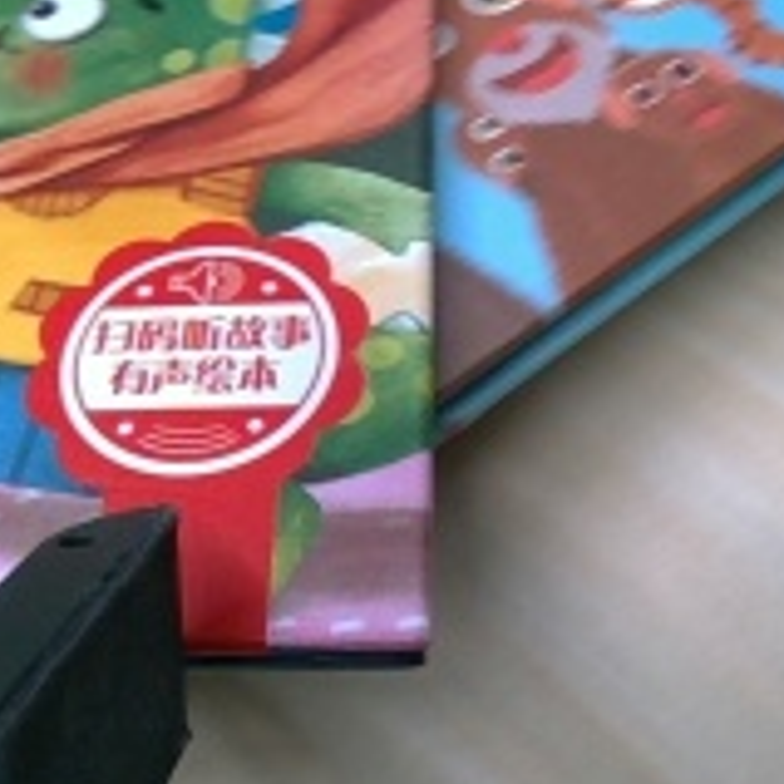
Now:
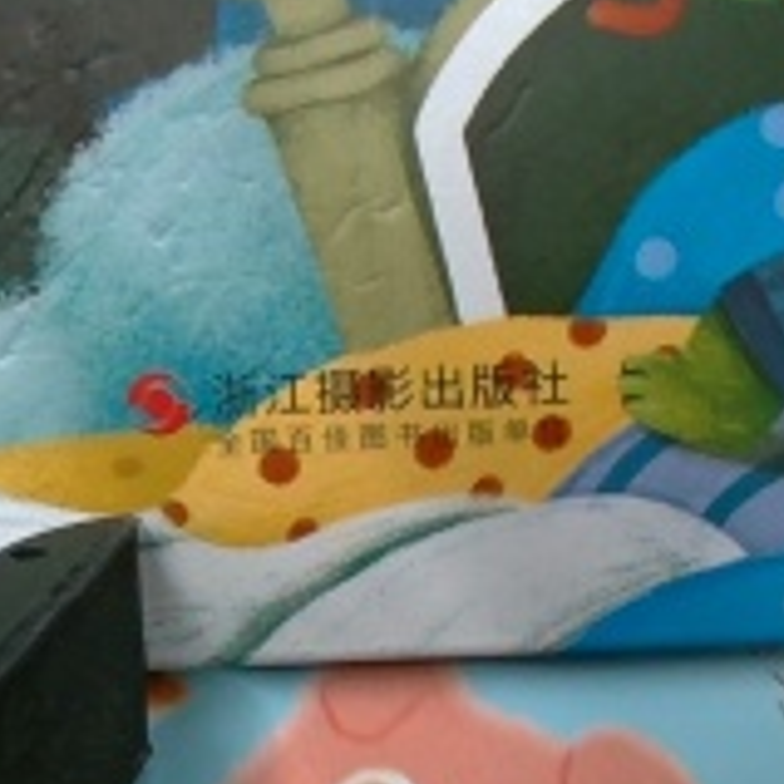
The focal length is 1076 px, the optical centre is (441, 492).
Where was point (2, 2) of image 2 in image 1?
out of view
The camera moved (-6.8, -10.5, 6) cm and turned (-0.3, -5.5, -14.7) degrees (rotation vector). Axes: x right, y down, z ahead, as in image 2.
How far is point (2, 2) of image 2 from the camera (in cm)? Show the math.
In image 1: out of view, so can't triangulate
Estimated depth ≈ 8.0 cm
